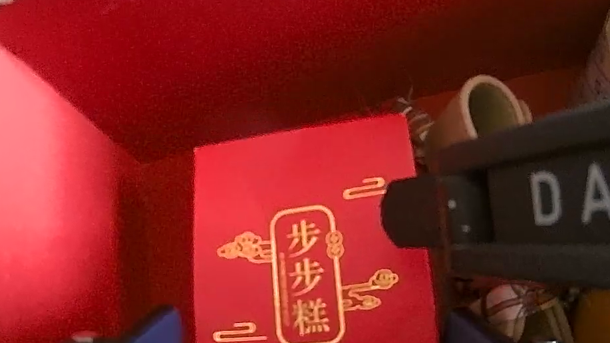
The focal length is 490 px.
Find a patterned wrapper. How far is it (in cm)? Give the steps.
Position in the image: (317, 322)
Opposite edges: (194, 293), (431, 285)
Size in pixels = √((431 − 194)² + (293 − 285)²) = 237 px
Real size ≈ 8.0 cm
Distance from the camera = focal length × real size ÷ size in pixels = 490 × 8.0 ÷ 237 = 16.5 cm
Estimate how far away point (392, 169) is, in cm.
16.6
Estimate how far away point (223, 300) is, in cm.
16.3
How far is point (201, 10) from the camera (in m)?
0.146
